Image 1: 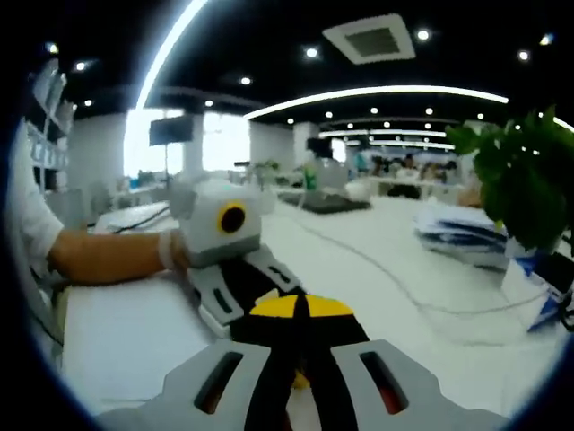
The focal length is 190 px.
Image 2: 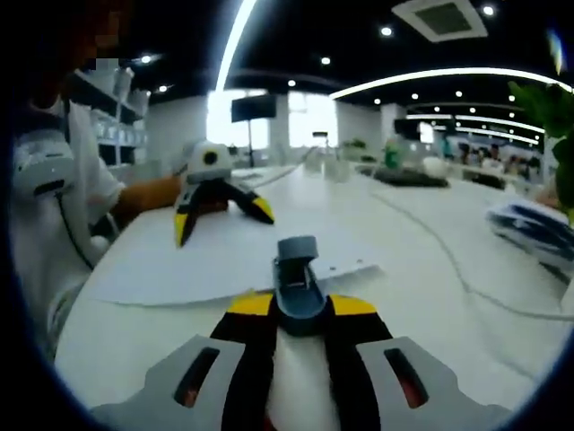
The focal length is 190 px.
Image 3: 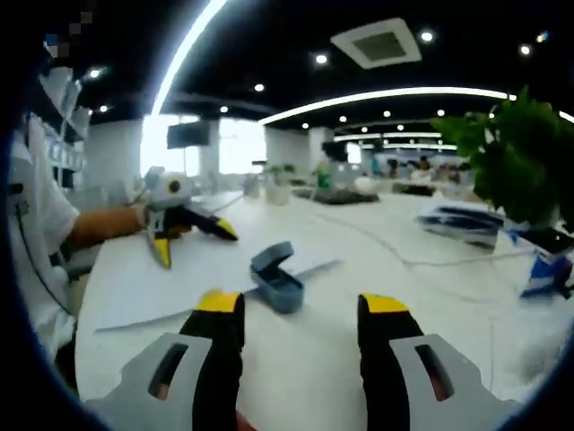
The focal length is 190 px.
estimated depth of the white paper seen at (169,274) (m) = 0.2
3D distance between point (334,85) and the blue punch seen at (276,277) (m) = 4.3
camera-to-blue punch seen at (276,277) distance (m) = 0.2
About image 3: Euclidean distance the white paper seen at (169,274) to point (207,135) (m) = 2.3
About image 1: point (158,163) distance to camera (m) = 3.4
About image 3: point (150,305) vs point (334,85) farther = point (334,85)
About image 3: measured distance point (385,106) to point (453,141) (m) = 5.1
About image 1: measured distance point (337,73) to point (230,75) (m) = 2.1
